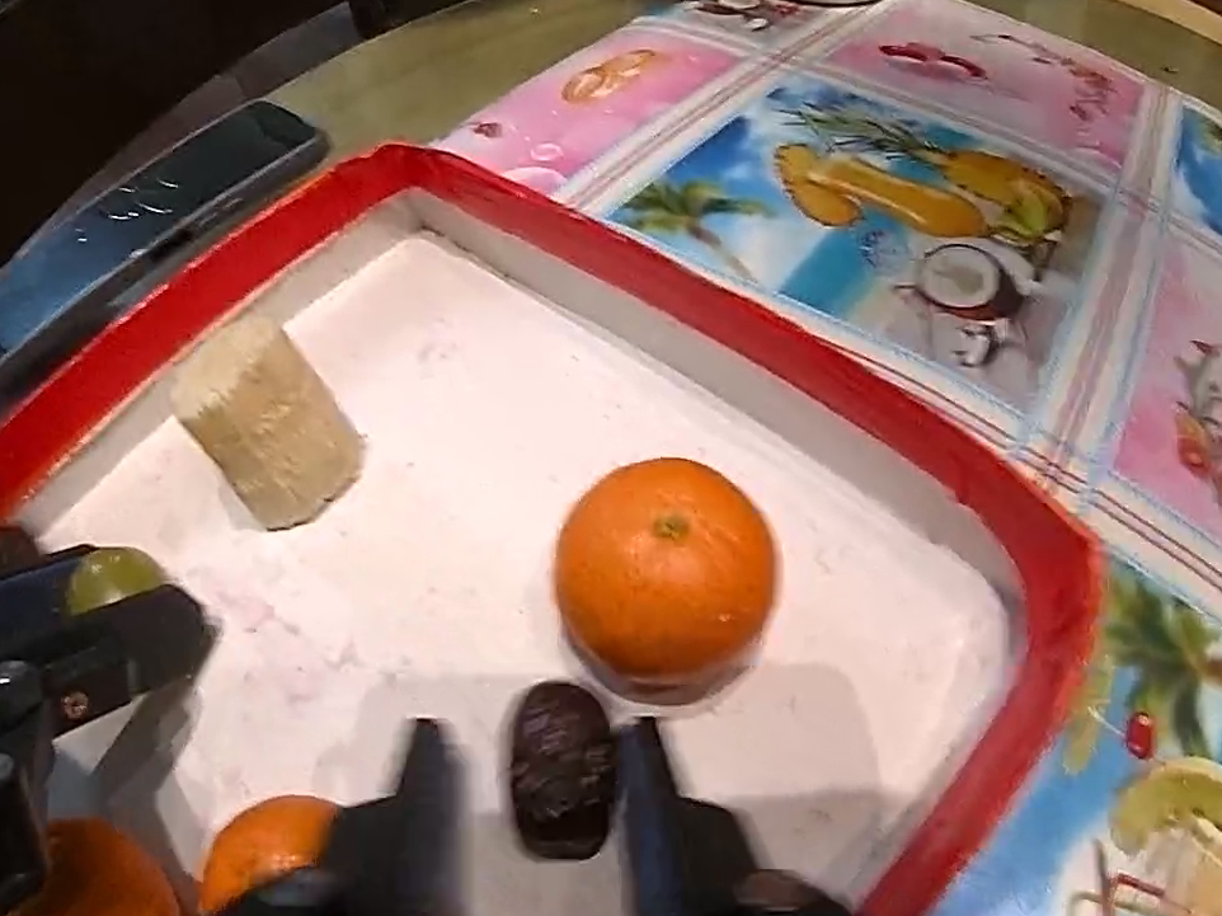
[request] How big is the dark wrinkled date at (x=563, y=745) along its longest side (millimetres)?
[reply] 28 mm
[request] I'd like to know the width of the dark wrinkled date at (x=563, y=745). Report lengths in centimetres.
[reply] 1.6 cm
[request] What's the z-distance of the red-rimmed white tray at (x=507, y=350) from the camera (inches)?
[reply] 7.2 in
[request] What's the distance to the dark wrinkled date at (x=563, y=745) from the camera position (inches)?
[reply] 4.5 in
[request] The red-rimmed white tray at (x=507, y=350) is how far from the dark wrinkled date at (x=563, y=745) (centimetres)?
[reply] 10.2 cm
